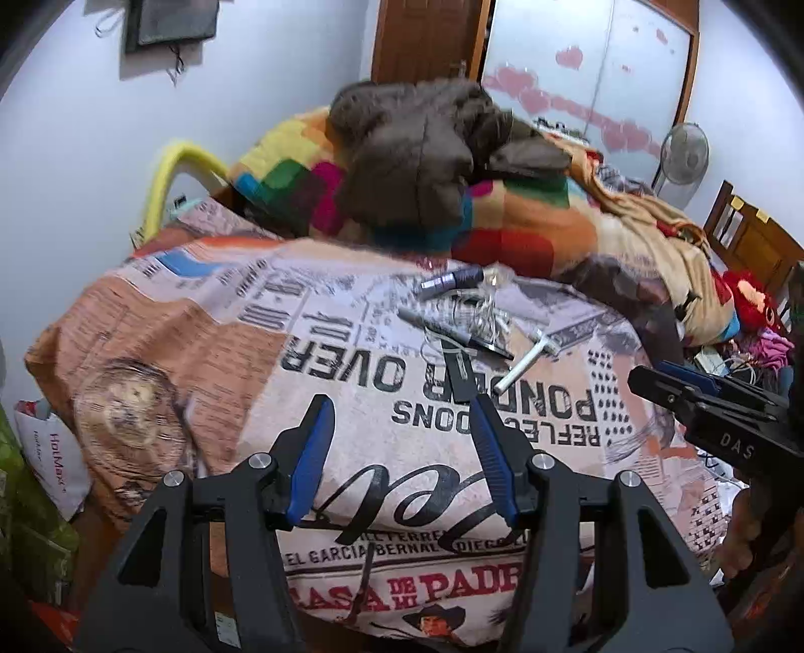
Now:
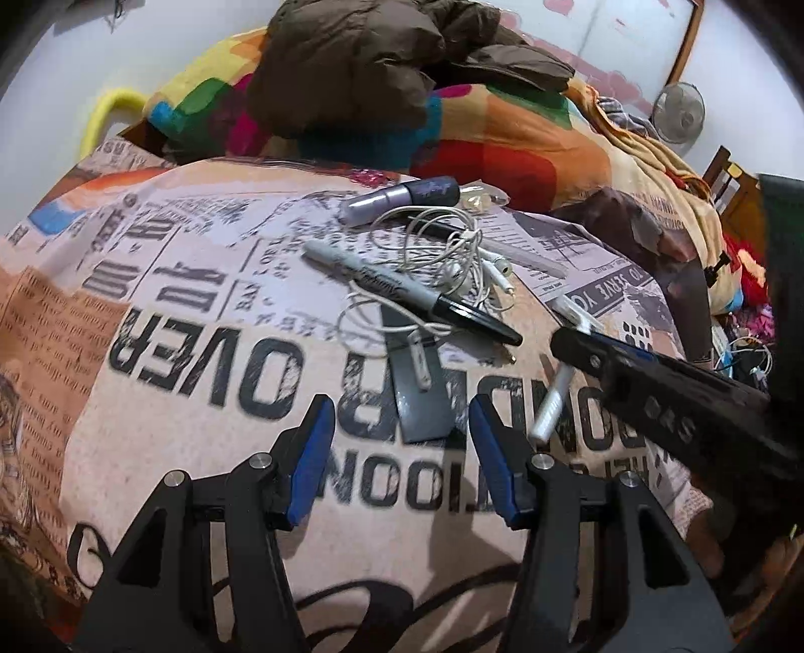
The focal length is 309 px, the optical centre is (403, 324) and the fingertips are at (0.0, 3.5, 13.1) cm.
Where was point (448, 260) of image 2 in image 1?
[476, 317]
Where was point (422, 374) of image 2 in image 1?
[463, 373]
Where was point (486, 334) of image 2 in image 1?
[496, 355]
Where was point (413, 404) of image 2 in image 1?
[459, 386]
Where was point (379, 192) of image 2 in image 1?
[437, 277]
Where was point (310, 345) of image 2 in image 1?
[407, 359]
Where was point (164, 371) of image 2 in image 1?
[326, 370]
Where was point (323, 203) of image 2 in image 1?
[402, 281]
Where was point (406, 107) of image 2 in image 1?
[450, 216]
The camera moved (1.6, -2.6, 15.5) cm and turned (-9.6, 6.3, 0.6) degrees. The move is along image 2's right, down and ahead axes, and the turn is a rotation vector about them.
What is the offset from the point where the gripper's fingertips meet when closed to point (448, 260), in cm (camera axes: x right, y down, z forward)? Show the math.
Match in image 1: (476, 317)
Lens distortion: small
Without the rotation = (476, 317) rotated by (9.6, -6.3, -0.6) degrees = (441, 265)
Shift in x = 441 - 448 = -7 px, too small to triangulate
Depth: about 18.4 cm
Right of the camera = (x - centre x) * depth / focal length = (448 - 403) * 18.4 / 309 = 2.7 cm
Down from the camera = (y - centre y) * depth / focal length = (260 - 324) * 18.4 / 309 = -3.8 cm
Offset = (right, down, depth) - fingertips = (2.7, -3.8, 18.4) - (0.0, 3.5, 13.1) = (2.7, -7.3, 5.3) cm
Between the fingers? no
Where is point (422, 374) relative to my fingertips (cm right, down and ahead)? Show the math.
Match in image 1: (463, 373)
Lens distortion: small
Without the rotation = (463, 373) rotated by (9.6, -6.3, -0.6) degrees = (428, 320)
Shift in y = 320 - 374 = -54 px
Pixels from centre = 320 - 324 = -4 px
Depth = (focal length * move down - pixels from centre * move ahead) / shift = (309 * (-2.6) - (-4) * 15.5) / (-54) = (-803.4 - (-62)) / (-54) = -741.4 / (-54) = 13.7 cm
Right of the camera = (x - centre x) * depth / focal length = (422 - 403) * 13.7 / 309 = 0.8 cm
Down from the camera = (y - centre y) * depth / focal length = (374 - 324) * 13.7 / 309 = 2.2 cm
Offset = (right, down, depth) - fingertips = (0.8, 2.2, 13.7) - (0.0, 3.5, 13.1) = (0.8, -1.3, 0.6) cm
Between the fingers? maybe
